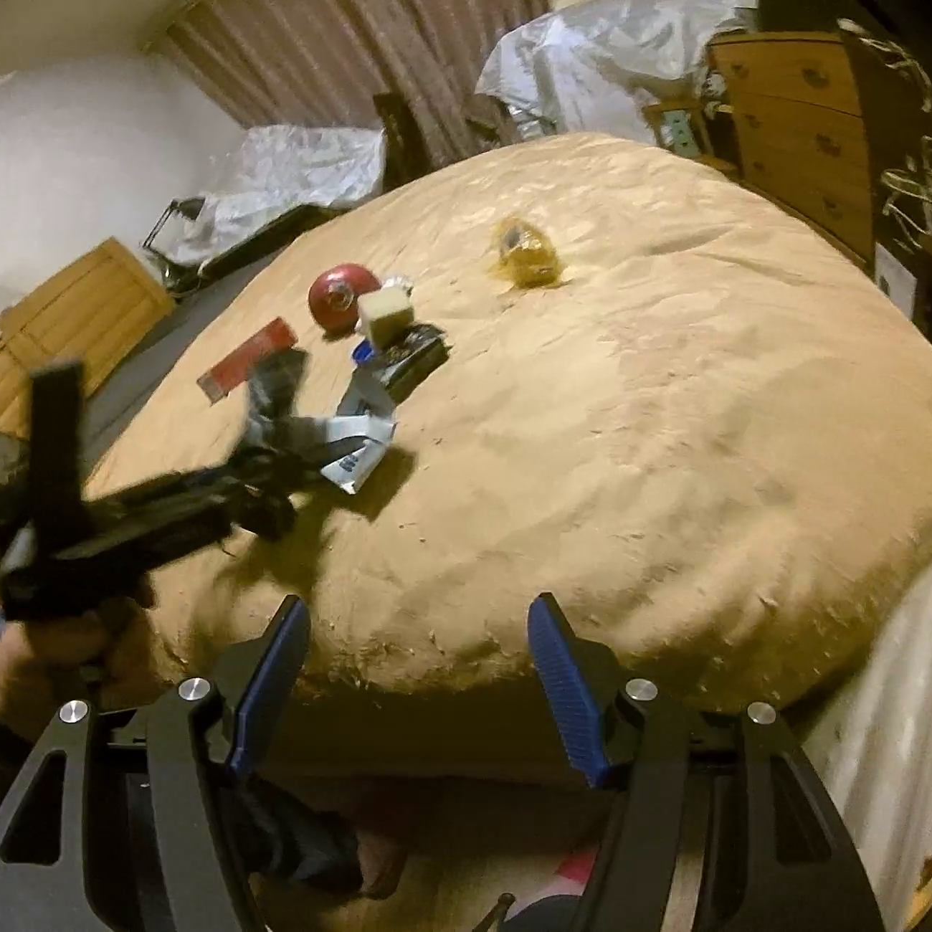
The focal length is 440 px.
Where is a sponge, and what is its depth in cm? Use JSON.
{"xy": [385, 312], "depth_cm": 31.9}
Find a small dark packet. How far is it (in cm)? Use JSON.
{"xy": [393, 373], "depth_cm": 30.3}
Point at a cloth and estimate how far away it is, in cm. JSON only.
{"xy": [712, 441], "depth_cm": 17.1}
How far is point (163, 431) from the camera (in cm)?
54.4
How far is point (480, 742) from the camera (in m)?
0.205
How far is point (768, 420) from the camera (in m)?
0.160
